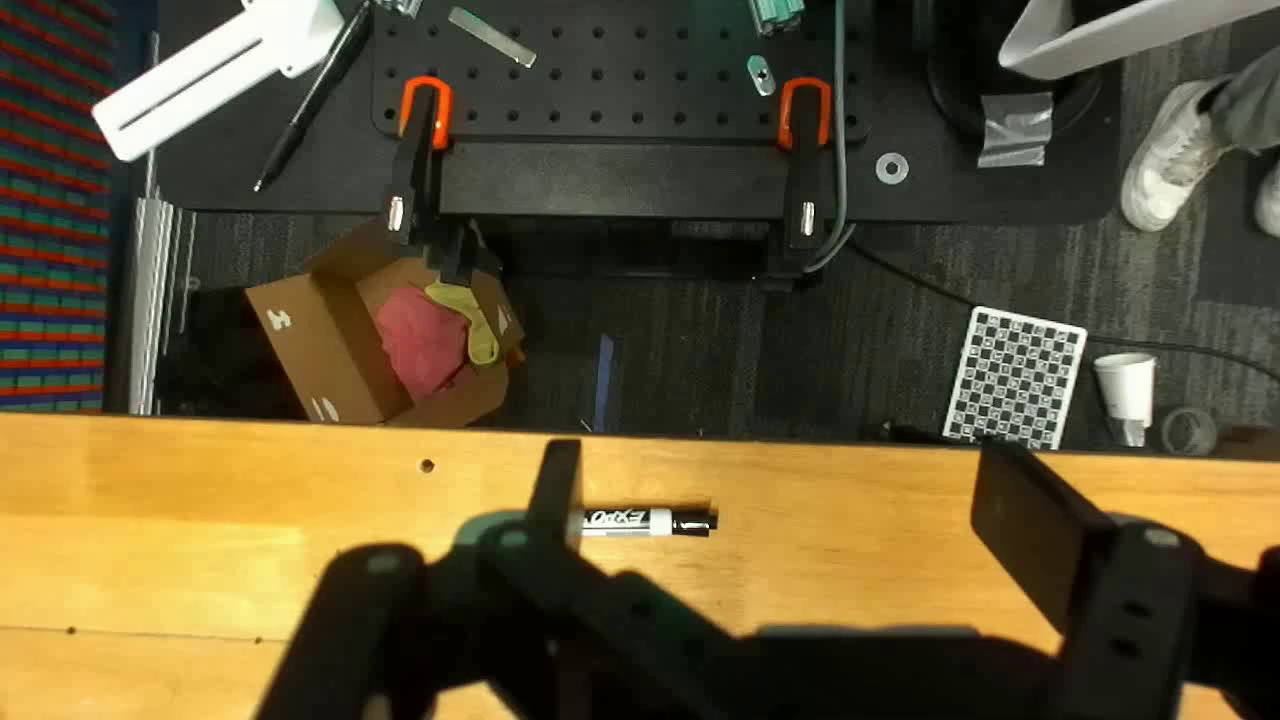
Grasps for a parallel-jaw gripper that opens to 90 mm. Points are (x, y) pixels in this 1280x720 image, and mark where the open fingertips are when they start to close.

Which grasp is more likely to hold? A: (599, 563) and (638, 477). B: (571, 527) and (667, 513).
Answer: A

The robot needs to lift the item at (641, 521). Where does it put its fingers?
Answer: [[658, 490], [659, 546]]

